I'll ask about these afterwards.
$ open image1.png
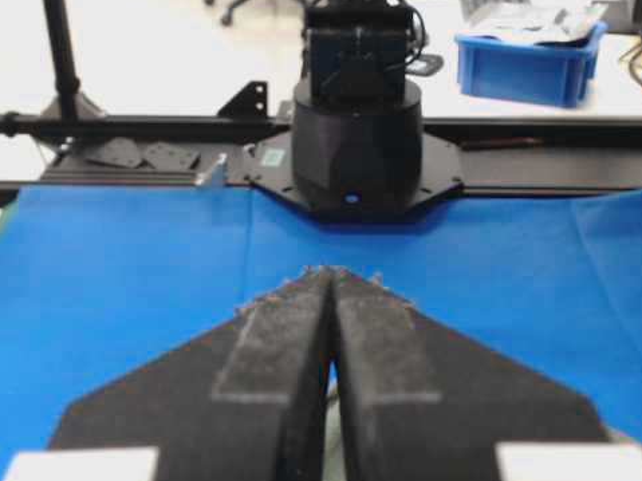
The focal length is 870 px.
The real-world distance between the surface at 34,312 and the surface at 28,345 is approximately 3.9 cm.
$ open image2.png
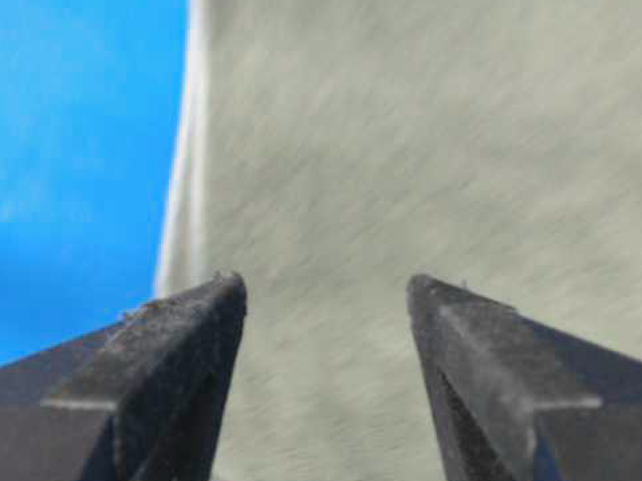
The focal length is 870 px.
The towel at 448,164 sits 38.3 cm from the camera.
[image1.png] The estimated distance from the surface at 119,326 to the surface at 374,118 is 27.5 cm.
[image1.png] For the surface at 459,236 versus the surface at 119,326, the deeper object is the surface at 459,236.
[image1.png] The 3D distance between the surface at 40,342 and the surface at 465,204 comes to 38.7 cm.
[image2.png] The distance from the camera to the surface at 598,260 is 36.6 cm.
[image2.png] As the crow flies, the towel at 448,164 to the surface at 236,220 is 9.6 cm.
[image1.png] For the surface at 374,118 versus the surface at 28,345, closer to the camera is the surface at 28,345.
